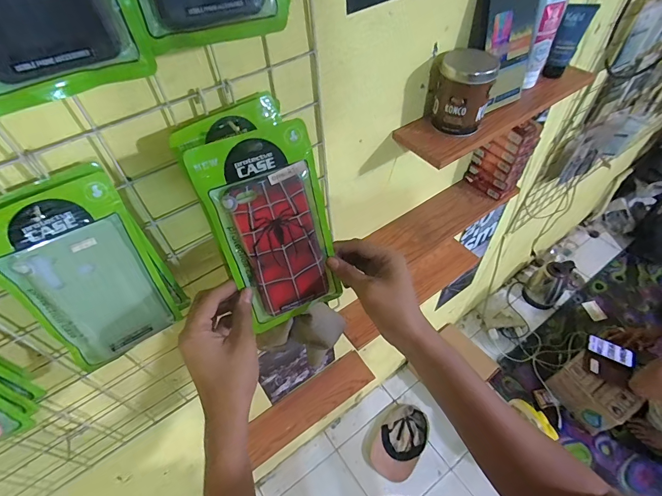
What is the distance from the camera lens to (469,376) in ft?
1.24

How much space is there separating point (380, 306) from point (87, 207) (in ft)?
0.93

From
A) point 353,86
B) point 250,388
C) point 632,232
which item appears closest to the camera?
point 250,388

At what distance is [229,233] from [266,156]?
81 millimetres

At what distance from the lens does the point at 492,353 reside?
1544 mm

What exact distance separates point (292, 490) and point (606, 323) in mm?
1550

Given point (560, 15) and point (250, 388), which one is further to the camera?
point (560, 15)

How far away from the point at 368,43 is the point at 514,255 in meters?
1.52

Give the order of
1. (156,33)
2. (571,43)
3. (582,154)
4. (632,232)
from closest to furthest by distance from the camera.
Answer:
(156,33) < (571,43) < (582,154) < (632,232)

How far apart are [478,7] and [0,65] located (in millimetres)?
531

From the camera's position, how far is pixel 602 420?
1292 mm

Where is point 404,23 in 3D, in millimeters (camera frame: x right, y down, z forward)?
(91, -276, 440)

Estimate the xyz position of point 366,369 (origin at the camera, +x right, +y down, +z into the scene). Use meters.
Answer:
(0.101, 0.344, 1.015)

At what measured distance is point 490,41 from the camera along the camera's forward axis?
1.642 feet

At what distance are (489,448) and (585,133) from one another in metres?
1.06

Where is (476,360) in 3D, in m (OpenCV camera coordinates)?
(0.607, 0.471, 1.500)

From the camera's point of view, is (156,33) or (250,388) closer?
(156,33)

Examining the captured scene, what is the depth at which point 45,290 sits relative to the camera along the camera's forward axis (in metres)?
0.32

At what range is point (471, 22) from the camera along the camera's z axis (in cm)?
50.1

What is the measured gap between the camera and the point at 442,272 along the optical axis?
3.005 feet

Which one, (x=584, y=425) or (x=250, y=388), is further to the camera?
(x=584, y=425)

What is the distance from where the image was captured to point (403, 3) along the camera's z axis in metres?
0.42

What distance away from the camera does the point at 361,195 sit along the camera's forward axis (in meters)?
0.60
